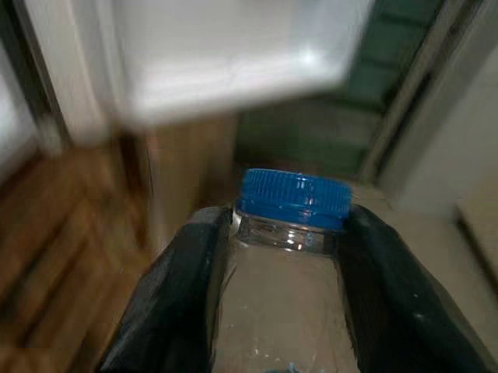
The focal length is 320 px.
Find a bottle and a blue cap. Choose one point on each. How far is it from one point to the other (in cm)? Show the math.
Bottle: pixel (281, 241), depth ≈ 8.9 cm
Blue cap: pixel (298, 198), depth ≈ 8.7 cm
Offset across the image ≈ 1.3 cm
Depth offset = 8.9 - 8.7 = 0.2 cm
Total distance = √(offset across the image² + depth offset²) = √(1.3² + 0.2²) = 1.3 cm
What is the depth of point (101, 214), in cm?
50.4
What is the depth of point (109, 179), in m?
0.50
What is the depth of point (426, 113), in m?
1.09
